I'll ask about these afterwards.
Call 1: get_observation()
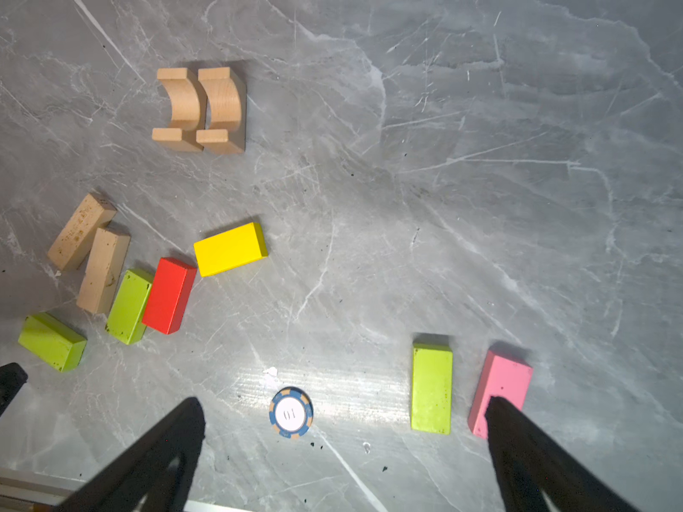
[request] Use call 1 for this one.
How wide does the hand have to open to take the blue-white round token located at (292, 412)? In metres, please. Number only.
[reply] 0.040
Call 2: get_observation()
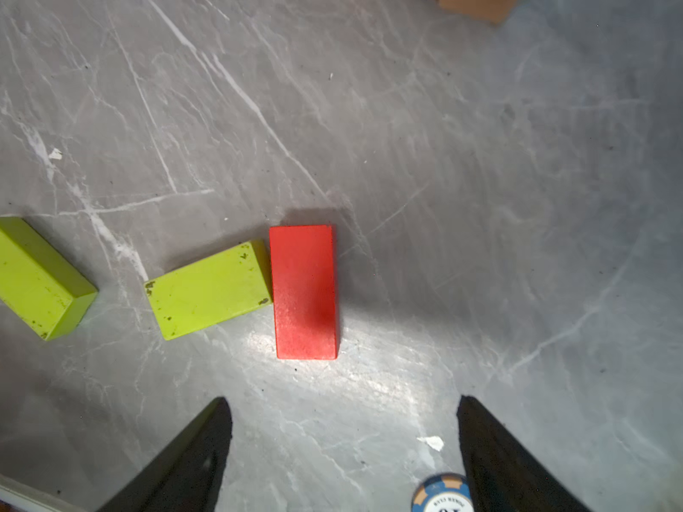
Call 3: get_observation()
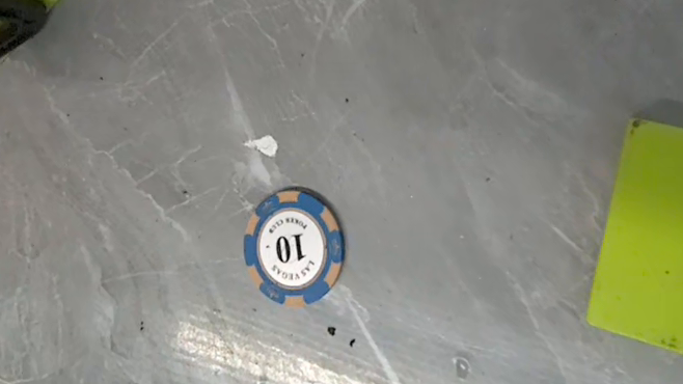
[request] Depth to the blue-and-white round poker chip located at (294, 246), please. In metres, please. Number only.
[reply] 0.259
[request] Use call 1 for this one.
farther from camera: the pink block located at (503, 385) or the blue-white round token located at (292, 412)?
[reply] blue-white round token
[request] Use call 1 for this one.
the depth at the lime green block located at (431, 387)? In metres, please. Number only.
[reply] 0.224
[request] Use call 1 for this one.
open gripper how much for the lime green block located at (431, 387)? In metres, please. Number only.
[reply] 0.031
